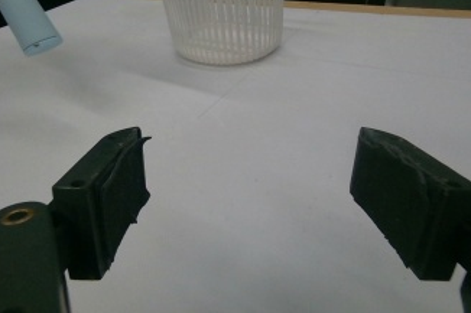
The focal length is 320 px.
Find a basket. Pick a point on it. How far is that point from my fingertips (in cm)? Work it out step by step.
Where the fingertips would meet: at (248, 158), depth: about 11.2 cm
Basket: at (223, 0), depth: about 28.7 cm
Forward = object depth - fingertip depth = 28.7 - 11.2 = 17.5 cm
Right of the fingertips: about -0.9 cm
Down from the fingertips: about -13.4 cm
Distance = sqrt(forward^2 + right^2 + down^2) = sqrt(17.5^2 + (-0.9)^2 + (-13.4)^2) = 22.1 cm
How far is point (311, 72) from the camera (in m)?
0.294
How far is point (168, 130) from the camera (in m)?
0.248
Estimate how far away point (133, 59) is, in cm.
36.7
